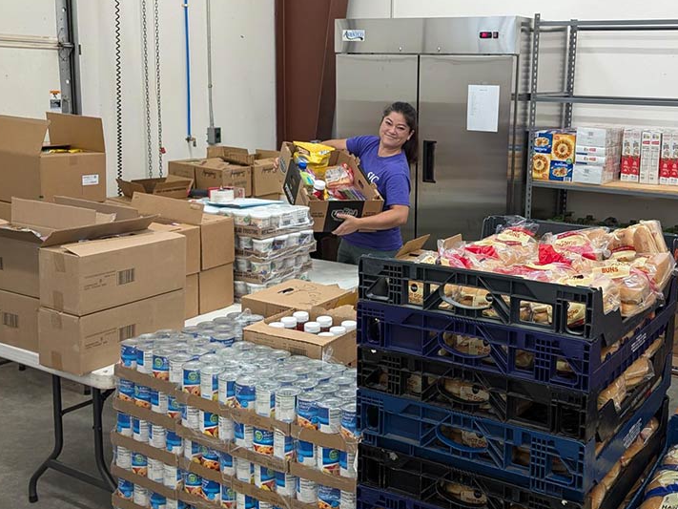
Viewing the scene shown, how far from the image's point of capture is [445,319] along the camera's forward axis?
151 centimetres

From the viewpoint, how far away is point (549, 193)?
187 inches

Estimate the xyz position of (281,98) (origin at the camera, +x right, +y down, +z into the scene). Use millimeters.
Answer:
(-429, -1187, 5914)

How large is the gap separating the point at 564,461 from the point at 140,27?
4.34 metres

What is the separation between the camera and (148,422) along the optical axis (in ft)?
7.77

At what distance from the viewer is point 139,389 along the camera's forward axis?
2373 millimetres

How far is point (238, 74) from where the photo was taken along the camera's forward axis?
563 cm

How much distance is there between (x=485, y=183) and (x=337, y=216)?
1.61 meters

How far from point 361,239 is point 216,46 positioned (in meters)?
2.48

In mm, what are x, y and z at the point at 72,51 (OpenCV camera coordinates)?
(-1542, -1190, 4657)

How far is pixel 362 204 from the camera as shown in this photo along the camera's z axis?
11.0 ft

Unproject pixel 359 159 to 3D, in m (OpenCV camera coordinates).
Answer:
(0.10, -0.46, 3.72)

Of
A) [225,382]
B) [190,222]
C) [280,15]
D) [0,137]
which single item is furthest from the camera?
[280,15]

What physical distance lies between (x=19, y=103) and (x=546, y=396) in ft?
12.8

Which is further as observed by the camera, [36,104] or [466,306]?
[36,104]

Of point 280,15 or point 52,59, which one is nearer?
point 52,59

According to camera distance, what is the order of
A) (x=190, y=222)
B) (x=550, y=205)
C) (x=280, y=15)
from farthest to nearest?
1. (x=280, y=15)
2. (x=550, y=205)
3. (x=190, y=222)

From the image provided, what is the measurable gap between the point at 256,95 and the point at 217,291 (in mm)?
2976

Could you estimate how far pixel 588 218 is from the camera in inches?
179

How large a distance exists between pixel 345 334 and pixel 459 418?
0.86 metres

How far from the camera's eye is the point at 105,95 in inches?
192

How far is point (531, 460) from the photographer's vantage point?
1.44 metres

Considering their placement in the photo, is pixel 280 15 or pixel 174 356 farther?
pixel 280 15
